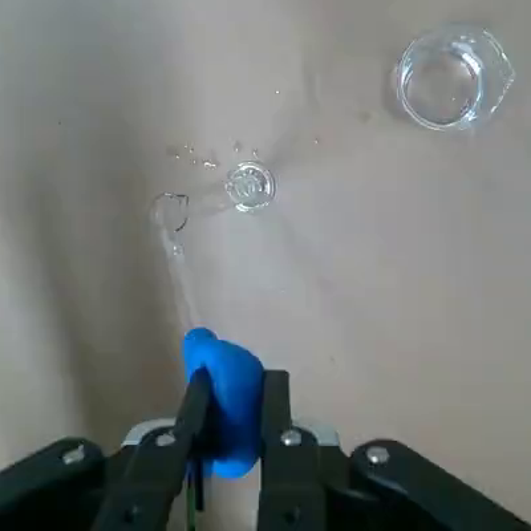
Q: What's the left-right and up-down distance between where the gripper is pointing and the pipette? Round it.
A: 0.01 meters left, 0.01 meters up
